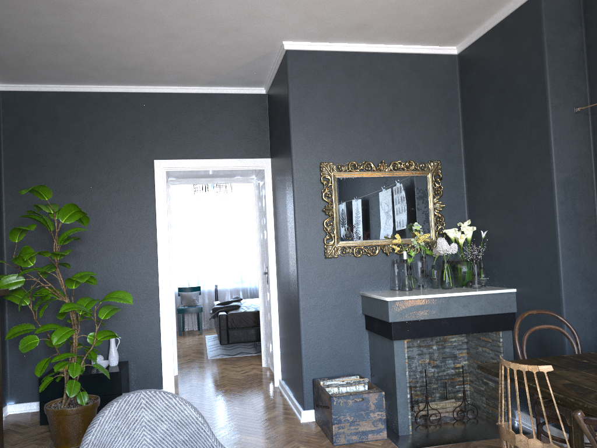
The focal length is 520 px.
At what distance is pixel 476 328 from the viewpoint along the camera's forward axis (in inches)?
147

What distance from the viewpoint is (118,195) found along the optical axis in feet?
16.2

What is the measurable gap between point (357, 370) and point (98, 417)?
2.62 meters

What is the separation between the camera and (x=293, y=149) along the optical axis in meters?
4.13

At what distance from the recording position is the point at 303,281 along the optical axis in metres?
4.09

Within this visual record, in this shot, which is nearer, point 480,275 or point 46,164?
point 480,275

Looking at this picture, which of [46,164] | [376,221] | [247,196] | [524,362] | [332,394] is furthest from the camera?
[247,196]

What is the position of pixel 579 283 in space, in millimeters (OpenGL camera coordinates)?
(1806, -328, -3326)

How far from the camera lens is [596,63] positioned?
333cm

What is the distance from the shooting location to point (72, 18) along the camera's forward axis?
3566 millimetres

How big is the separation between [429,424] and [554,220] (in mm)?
1700

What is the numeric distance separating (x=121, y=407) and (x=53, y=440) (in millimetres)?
2242

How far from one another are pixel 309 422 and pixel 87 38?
133 inches

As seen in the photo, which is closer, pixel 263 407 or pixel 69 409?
pixel 69 409

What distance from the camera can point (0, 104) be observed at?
478 centimetres

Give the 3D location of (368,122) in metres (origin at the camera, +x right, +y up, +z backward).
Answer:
(0.58, 0.91, -4.26)

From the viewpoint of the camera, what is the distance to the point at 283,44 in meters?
4.14

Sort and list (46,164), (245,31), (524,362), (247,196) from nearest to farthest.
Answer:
(524,362) → (245,31) → (46,164) → (247,196)

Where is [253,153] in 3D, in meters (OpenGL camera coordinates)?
(-0.46, 0.80, -5.22)

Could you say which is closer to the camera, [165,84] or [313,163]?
[313,163]

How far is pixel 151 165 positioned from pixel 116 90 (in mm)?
787

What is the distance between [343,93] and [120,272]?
265cm

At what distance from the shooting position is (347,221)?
13.7ft
